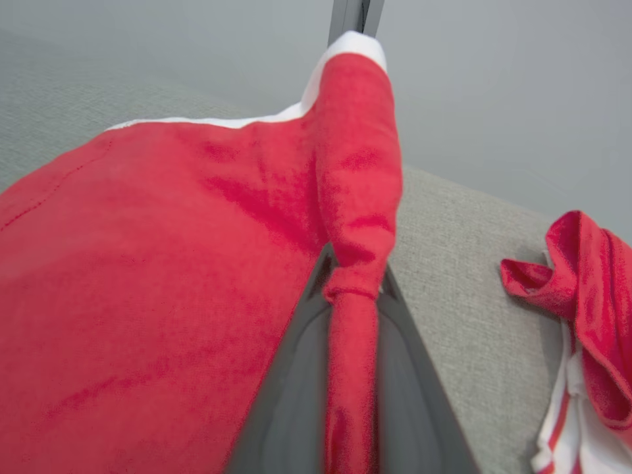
**Point 79,73 — depth in millimeters? Tell me briefly.**
268 mm, roughly.

**What is the distance between point 37,53 and point 79,73, measured point to point in millimeters? Tell me briefly.**
About 57 mm.

**700 mm: is point 615,177 farther than that from the camera?**
no

**farther from camera: point 422,44 than point 308,208?**
yes

**How much distance separates the camera from point 576,367 in millimeters? Answer in a sentence.**
It's about 136 mm away.

**what depth is point 37,53 at
Give it in millimeters. Tell me briefly.**
Somewhere near 285 mm.

**Please tell me the depth of point 515,52 as seen from the camera. Give it in millimeters. Tell me briefly.**
Roughly 379 mm.

